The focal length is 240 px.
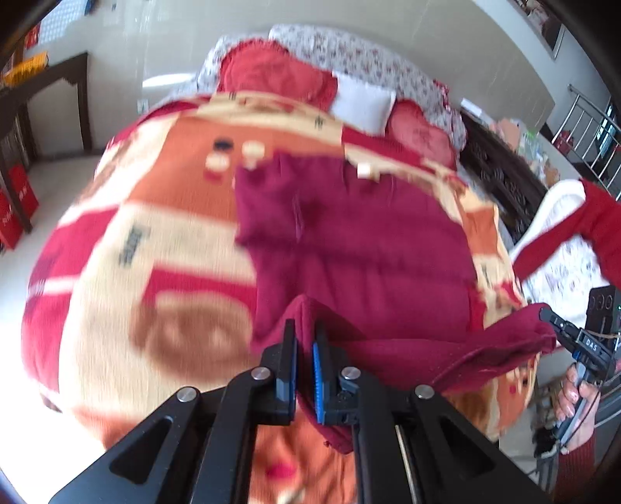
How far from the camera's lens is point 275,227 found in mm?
295

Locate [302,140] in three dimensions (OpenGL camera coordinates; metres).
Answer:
(0.004, 0.244, -0.419)

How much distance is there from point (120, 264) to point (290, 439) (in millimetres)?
262

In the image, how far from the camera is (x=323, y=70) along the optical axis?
0.675 meters

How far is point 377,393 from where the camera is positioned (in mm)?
66

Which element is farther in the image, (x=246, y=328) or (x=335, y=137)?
(x=335, y=137)

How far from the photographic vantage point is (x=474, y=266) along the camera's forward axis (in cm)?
36.9

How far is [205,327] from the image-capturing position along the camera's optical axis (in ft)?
0.737

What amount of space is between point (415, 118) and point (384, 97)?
20.0cm

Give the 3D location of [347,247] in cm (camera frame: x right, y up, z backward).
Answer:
(6.6, 2.5, -33.0)

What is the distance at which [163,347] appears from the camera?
195 mm

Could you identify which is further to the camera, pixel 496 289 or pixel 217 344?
pixel 496 289

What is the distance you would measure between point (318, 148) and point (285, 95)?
42.7 centimetres

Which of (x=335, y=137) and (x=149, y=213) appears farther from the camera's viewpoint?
(x=335, y=137)

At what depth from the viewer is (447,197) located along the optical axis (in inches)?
19.54

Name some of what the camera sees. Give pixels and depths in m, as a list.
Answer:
- maroon garment (349, 240): 0.338 m

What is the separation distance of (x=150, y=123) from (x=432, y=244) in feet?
1.982

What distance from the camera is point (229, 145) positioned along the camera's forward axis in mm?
366
